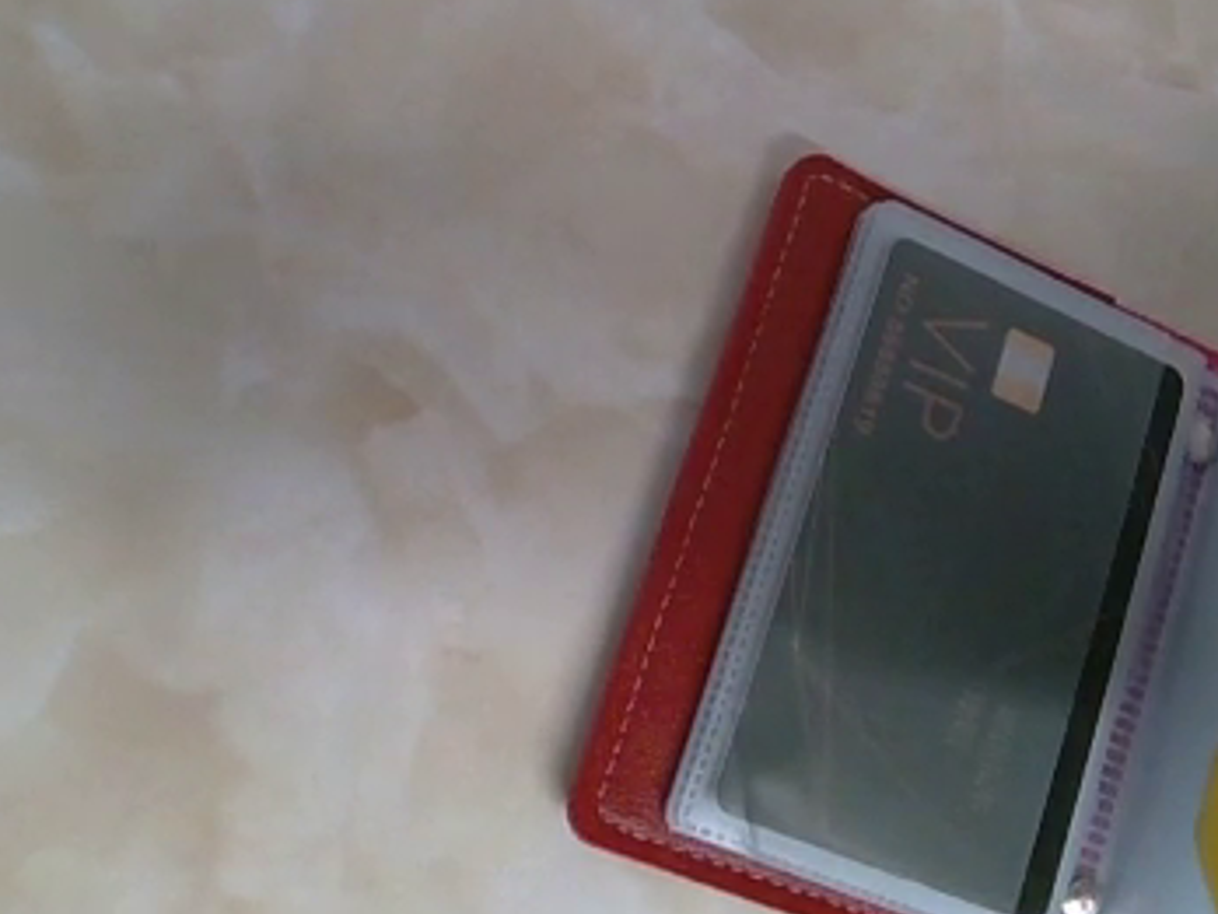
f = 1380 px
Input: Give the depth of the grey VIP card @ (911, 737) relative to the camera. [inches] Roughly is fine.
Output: Relative to the camera, the grey VIP card @ (911, 737) sits at a depth of 8 in.
